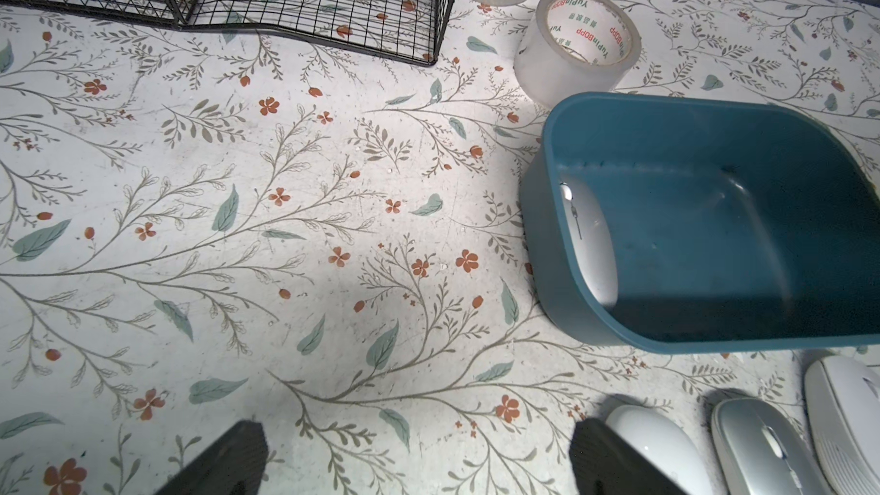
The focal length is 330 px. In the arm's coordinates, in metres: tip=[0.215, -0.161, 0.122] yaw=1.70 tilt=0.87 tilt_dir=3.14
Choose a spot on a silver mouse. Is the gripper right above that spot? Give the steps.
Silver mouse: at (590, 235)
Spot straight below the gripper: (385, 412)
Error right in the image: about 0.133 m
Error up in the image: about 0.102 m
Image right, in the arm's axes = (cos(yaw), sin(yaw)) = (cos(1.70), sin(1.70)) = (-0.129, 0.992)
Image up, in the arm's axes = (-sin(yaw), cos(yaw)) = (-0.992, -0.129)
Move = error right * image right + error up * image up = 0.133 * (-0.129, 0.992) + 0.102 * (-0.992, -0.129) = (-0.118, 0.119) m
Target = tip + move = (0.215, -0.161) + (-0.118, 0.119) = (0.097, -0.042) m
Distance to move = sqrt((-0.118)^2 + 0.119^2) = 0.168 m
Lined up (within 0.02 m)? 0.168 >= 0.02, so no
